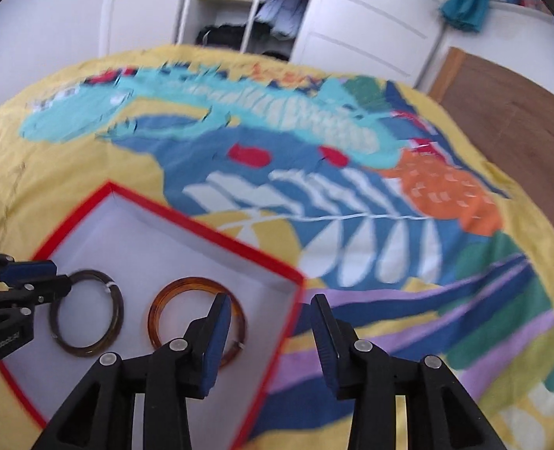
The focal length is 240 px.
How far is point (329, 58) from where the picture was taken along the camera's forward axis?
1.08 metres

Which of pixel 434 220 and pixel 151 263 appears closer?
pixel 151 263

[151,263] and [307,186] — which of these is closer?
[151,263]

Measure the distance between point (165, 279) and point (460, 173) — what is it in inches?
19.26

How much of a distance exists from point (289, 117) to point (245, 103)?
3.79 inches

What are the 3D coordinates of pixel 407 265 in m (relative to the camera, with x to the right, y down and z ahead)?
(0.154, 0.045, 0.250)

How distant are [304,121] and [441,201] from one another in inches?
11.49

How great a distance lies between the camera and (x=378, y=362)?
2.60 inches

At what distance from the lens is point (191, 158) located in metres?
0.29

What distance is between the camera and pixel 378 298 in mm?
212

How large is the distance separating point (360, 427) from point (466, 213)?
14.67 inches

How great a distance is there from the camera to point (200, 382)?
58mm

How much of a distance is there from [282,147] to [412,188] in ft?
0.74

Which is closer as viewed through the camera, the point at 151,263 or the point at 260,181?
the point at 151,263

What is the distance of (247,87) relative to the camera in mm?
534

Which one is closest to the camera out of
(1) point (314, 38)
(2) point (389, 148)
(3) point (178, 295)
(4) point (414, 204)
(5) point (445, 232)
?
(3) point (178, 295)

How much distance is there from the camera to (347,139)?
1.459 feet

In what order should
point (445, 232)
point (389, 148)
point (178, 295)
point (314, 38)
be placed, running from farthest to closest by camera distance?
point (314, 38) > point (389, 148) > point (445, 232) > point (178, 295)

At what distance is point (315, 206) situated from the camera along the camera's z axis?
0.918ft

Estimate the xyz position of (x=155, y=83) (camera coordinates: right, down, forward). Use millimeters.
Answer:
(-294, -353, 461)

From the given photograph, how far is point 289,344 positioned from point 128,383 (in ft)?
0.45

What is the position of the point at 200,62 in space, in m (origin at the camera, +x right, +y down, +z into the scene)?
(-0.243, -0.536, 0.631)

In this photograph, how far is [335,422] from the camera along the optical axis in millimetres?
130
